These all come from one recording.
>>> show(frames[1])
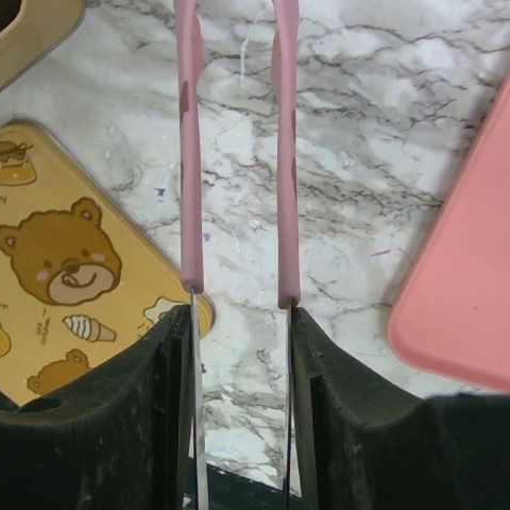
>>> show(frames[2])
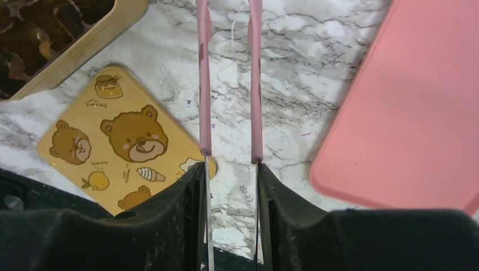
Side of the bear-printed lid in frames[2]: left.
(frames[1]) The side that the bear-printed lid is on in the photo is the left.
